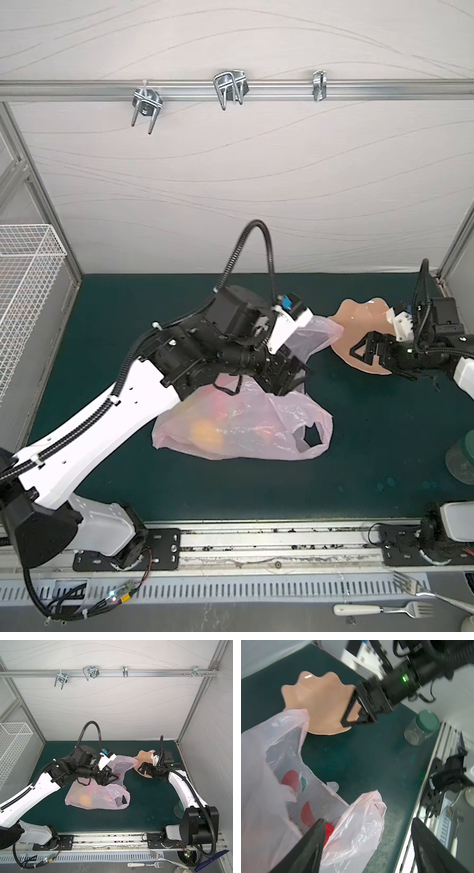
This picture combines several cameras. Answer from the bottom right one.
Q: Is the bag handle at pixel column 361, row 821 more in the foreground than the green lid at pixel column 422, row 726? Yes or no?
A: Yes
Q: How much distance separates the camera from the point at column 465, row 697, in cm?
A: 47.2 centimeters
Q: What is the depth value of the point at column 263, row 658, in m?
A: 0.512 meters
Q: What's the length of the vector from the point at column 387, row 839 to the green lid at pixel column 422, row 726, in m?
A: 0.338 meters
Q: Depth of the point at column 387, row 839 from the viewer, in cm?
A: 36.7 centimeters
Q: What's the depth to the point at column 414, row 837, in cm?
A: 8.4 centimeters
